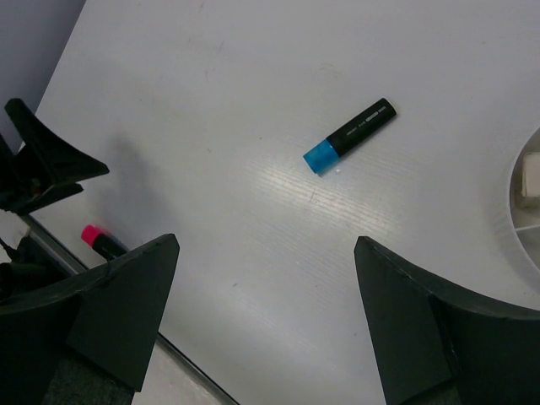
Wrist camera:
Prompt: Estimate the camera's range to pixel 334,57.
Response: Approximately 15.2 inches.

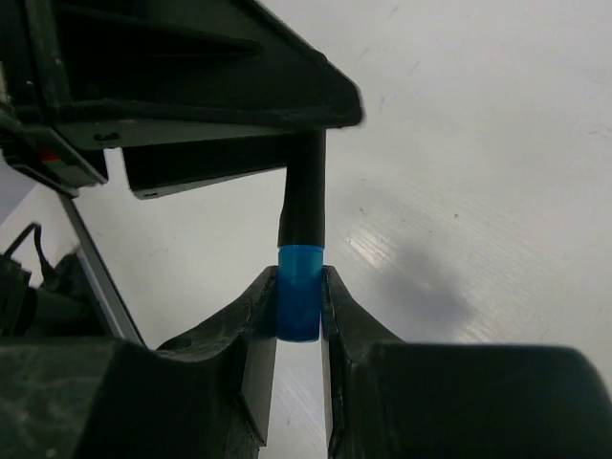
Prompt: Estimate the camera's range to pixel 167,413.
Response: Approximately 1.2 inches.

